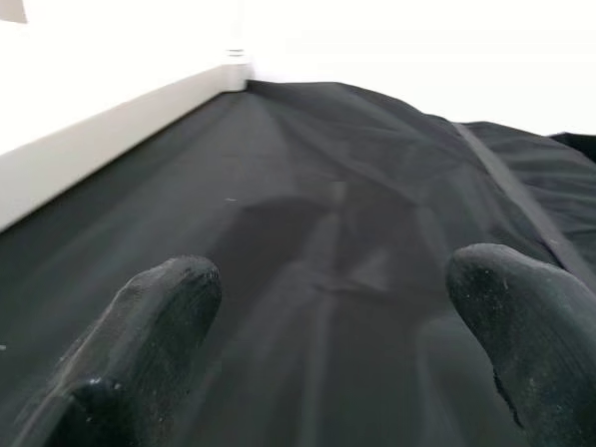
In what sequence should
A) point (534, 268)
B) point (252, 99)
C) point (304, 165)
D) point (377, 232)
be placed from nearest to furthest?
1. point (534, 268)
2. point (377, 232)
3. point (304, 165)
4. point (252, 99)

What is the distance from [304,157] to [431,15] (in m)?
0.306

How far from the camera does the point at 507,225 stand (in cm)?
24.3

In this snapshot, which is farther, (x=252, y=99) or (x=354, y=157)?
(x=252, y=99)

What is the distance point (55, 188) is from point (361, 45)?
16.40 inches

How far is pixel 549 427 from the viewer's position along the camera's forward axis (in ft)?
0.215

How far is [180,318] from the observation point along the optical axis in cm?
7.9

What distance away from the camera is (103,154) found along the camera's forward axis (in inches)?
10.29

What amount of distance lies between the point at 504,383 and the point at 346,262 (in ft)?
0.399

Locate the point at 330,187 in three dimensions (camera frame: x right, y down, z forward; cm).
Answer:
(2.2, -2.4, 27.0)

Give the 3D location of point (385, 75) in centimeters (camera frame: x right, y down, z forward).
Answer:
(11.4, -19.3, 52.1)

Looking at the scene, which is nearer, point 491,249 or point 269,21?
point 491,249

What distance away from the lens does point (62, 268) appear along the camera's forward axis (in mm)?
169

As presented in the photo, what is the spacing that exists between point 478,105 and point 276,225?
408 mm

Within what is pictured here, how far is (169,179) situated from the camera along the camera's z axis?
0.258m

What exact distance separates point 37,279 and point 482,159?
338mm

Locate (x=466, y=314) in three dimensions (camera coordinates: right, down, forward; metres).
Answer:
(0.040, 0.022, 0.094)

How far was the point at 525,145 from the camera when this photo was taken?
0.428 metres

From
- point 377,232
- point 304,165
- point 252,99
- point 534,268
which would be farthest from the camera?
point 252,99

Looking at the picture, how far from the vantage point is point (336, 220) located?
233 mm

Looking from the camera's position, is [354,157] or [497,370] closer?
[497,370]

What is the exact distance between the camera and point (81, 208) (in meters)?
0.214

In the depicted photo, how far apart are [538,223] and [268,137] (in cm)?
21.6
